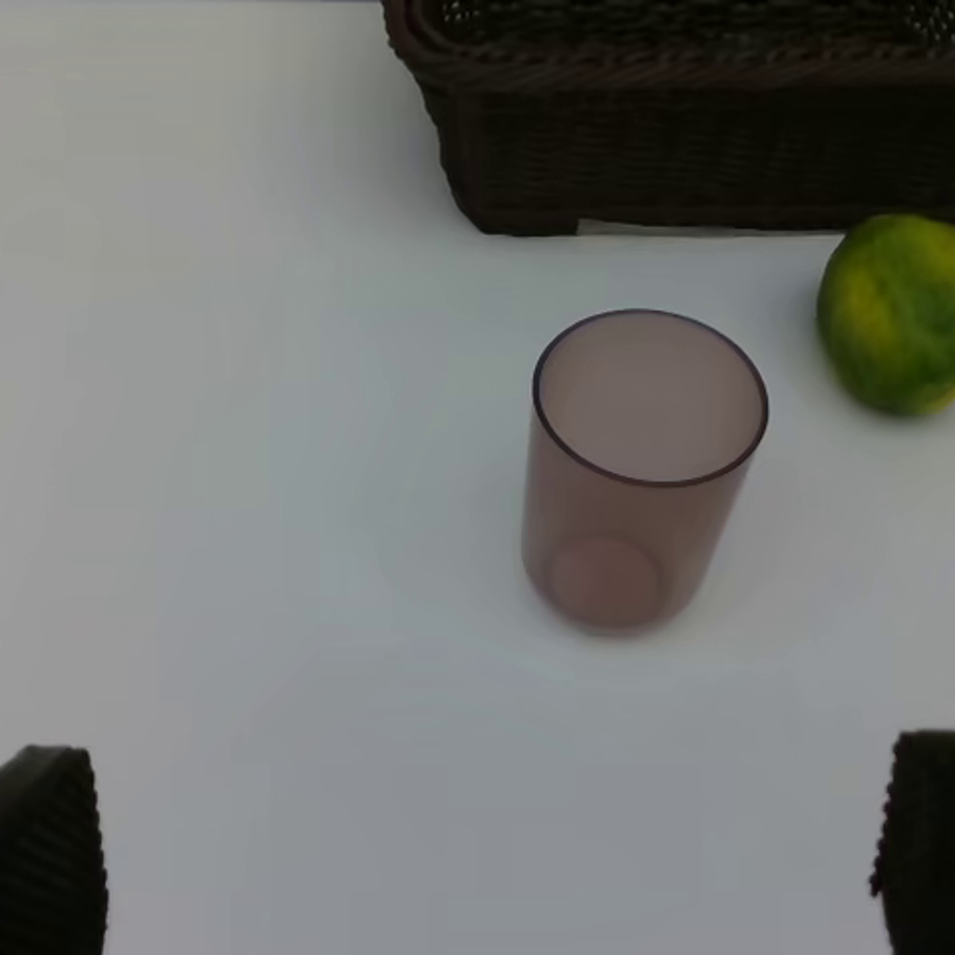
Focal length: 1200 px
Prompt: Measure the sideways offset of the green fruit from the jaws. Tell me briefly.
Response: Best guess: 15.7 cm right.

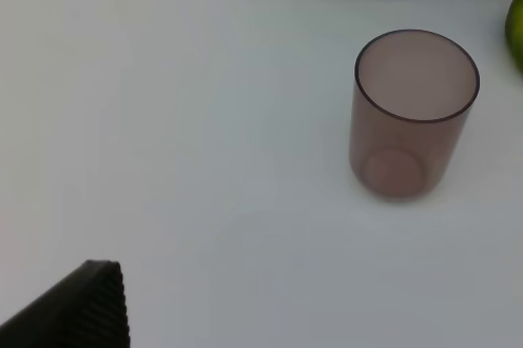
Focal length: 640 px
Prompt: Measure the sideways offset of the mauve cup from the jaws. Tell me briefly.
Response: Best guess: 5.7 cm right.

